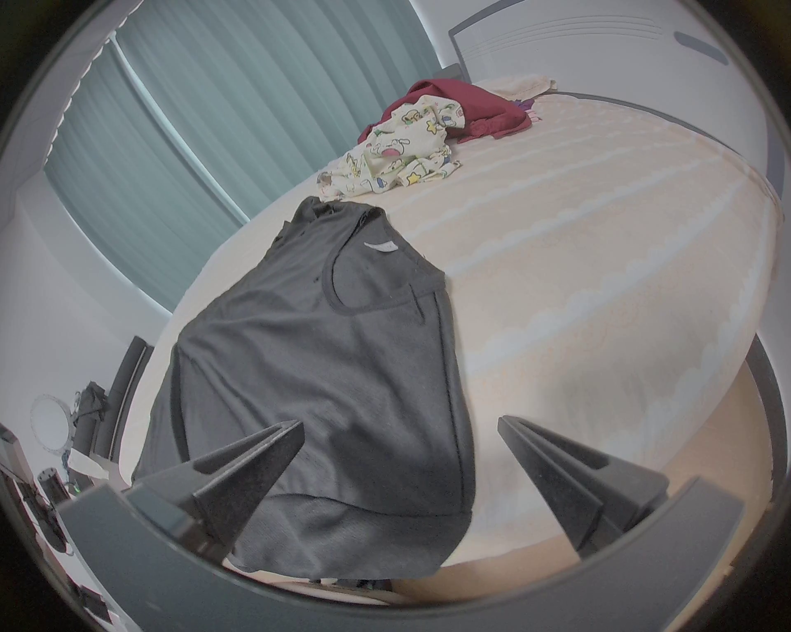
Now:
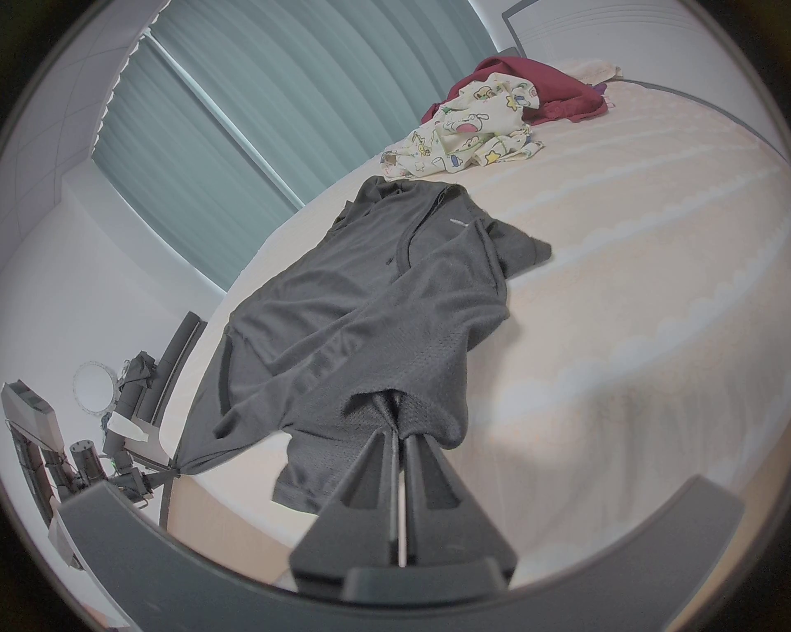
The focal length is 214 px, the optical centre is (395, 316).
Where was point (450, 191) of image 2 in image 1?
[371, 213]
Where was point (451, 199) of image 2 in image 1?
[372, 220]
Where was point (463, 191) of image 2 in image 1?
[382, 212]
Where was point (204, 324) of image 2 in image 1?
[151, 348]
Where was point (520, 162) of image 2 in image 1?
[436, 182]
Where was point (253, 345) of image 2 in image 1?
[201, 365]
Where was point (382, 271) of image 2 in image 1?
[310, 289]
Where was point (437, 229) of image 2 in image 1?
[358, 249]
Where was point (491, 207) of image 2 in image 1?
[403, 227]
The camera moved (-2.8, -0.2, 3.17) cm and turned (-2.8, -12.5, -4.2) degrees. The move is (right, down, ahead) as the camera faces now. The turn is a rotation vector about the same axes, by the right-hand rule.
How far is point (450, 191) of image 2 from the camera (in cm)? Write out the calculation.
Same point in image 1: (371, 213)
Lens distortion: too large to triangulate
Depth by eye ≈ 22.2 cm
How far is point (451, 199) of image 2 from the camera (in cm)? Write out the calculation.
Same point in image 1: (372, 220)
Lens distortion: too large to triangulate
Depth by eye ≈ 21.9 cm
